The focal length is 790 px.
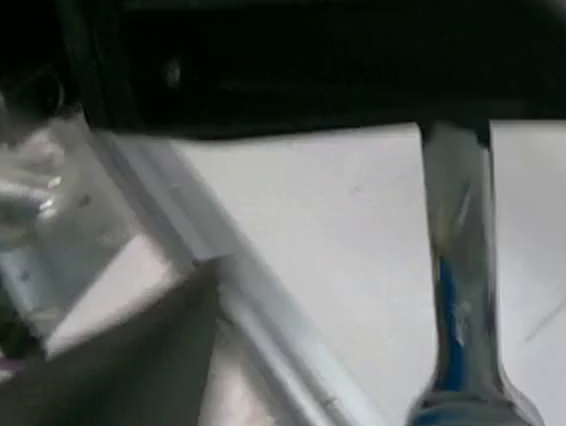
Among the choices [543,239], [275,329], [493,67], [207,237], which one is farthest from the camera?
[207,237]

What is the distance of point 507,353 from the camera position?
32.3 centimetres

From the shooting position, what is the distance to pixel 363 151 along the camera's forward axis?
1.233 ft

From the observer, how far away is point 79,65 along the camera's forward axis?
0.409 feet

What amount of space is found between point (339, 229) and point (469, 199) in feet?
0.802

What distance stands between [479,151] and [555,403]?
21.5 centimetres

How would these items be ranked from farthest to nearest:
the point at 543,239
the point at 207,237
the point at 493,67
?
1. the point at 207,237
2. the point at 543,239
3. the point at 493,67

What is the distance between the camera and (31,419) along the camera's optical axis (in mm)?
95

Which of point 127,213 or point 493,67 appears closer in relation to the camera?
point 493,67

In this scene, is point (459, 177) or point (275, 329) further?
point (275, 329)

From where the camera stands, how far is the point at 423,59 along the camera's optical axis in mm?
122

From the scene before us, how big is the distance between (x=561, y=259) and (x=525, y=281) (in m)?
0.018

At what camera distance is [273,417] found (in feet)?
1.248

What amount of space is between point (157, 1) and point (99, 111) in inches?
0.80

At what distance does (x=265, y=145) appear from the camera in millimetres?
409

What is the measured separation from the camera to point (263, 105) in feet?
0.424

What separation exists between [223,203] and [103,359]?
0.305 metres

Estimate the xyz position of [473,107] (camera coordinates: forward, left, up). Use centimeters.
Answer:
(12.4, -3.1, 1.7)

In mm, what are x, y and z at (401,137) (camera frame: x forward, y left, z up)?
(365, -55, 36)

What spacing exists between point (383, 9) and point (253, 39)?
0.021m

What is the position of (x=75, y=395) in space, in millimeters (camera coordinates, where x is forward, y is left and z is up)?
(106, 25, -23)

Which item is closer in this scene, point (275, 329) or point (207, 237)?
point (275, 329)

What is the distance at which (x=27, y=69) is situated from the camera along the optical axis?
0.413ft
